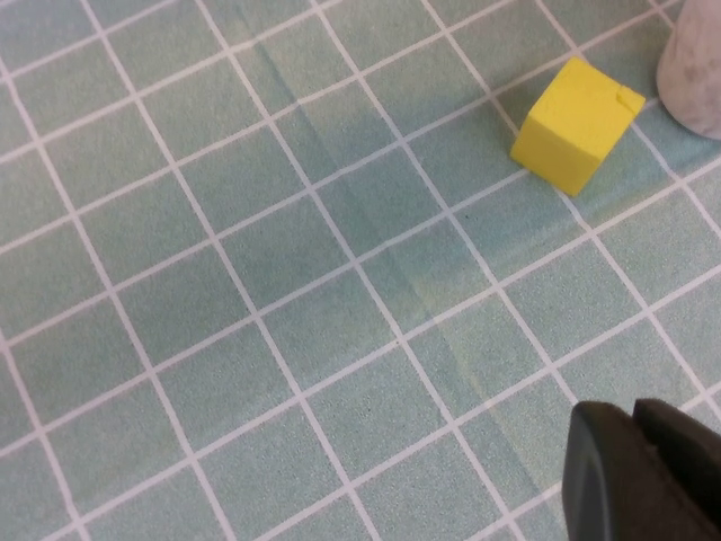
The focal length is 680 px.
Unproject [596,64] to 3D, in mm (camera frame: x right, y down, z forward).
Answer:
(110, -100, 325)

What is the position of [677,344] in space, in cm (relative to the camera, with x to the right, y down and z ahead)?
(13.0, 2.7, 28.5)

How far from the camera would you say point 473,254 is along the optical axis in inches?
11.69

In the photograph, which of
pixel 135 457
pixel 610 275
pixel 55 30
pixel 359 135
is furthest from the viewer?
pixel 55 30

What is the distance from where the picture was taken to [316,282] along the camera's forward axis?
0.963ft

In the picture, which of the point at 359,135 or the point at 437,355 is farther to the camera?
the point at 359,135

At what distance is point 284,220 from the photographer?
0.993ft

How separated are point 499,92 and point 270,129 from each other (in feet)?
0.353

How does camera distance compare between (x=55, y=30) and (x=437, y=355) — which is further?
(x=55, y=30)

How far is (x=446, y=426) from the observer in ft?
0.903

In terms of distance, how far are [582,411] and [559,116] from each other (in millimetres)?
193

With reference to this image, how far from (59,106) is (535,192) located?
0.222 m

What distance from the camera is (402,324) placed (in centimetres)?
28.7

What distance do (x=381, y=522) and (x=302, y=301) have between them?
0.094 m

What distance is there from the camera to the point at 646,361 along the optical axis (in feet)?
0.928

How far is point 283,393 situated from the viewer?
279 millimetres

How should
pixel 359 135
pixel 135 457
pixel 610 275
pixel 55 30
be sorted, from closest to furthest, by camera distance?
pixel 135 457, pixel 610 275, pixel 359 135, pixel 55 30

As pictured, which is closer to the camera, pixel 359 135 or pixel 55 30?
pixel 359 135

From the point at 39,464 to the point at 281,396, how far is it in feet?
0.319

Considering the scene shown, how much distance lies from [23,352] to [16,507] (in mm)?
61

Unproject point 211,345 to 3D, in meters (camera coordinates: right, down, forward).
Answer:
(-0.063, 0.028, 0.286)

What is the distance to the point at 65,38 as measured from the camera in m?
0.333

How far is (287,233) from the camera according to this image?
11.83 inches
